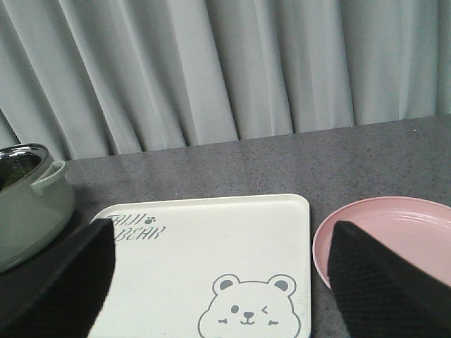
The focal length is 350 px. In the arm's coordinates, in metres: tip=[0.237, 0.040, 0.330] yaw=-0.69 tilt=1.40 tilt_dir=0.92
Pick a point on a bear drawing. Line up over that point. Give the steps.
Bear drawing: at (256, 309)
Spot straight below the gripper: below the image
Gap right in the image ≈ -0.025 m
Gap up in the image ≈ 0.169 m
Image right, in the arm's axes = (cos(yaw), sin(yaw)) = (cos(-0.69), sin(-0.69)) = (0.771, -0.637)
Image up, in the arm's axes = (-sin(yaw), cos(yaw)) = (0.637, 0.771)
Move = gap right × image right + gap up × image up = -0.025 × (0.771, -0.637) + 0.169 × (0.637, 0.771) = (0.088, 0.146) m
Target = tip + move = (0.237, 0.040) + (0.088, 0.146) = (0.325, 0.186) m
Distance to move = √(0.088² + 0.146²) = 0.170 m
Lined up to begin with (within 0.02 m)? 0.170 ≥ 0.02, so no
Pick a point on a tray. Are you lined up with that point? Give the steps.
Tray: at (208, 267)
Spot straight below the gripper: below the image
Gap right in the image ≈ -0.084 m
Gap up in the image ≈ 0.245 m
Image right, in the arm's axes = (cos(yaw), sin(yaw)) = (cos(-0.69), sin(-0.69)) = (0.771, -0.637)
Image up, in the arm's axes = (-sin(yaw), cos(yaw)) = (0.637, 0.771)
Move = gap right × image right + gap up × image up = -0.084 × (0.771, -0.637) + 0.245 × (0.637, 0.771) = (0.091, 0.242) m
Target = tip + move = (0.237, 0.040) + (0.091, 0.242) = (0.328, 0.282) m
Distance to move = √(0.091² + 0.242²) = 0.259 m
Lined up (within 0.02 m)? 0.259 ≥ 0.02, so no
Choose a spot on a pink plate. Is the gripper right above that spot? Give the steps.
Pink plate: at (412, 225)
Spot straight below the gripper: below the image
Gap right in the image ≈ 0.189 m
Gap up in the image ≈ 0.255 m
Image right, in the arm's axes = (cos(yaw), sin(yaw)) = (cos(-0.69), sin(-0.69)) = (0.771, -0.637)
Image up, in the arm's axes = (-sin(yaw), cos(yaw)) = (0.637, 0.771)
Move = gap right × image right + gap up × image up = 0.189 × (0.771, -0.637) + 0.255 × (0.637, 0.771) = (0.308, 0.076) m
Target = tip + move = (0.237, 0.040) + (0.308, 0.076) = (0.545, 0.116) m
Distance to move = √(0.308² + 0.076²) = 0.317 m
Lined up (within 0.02 m)? 0.317 ≥ 0.02, so no
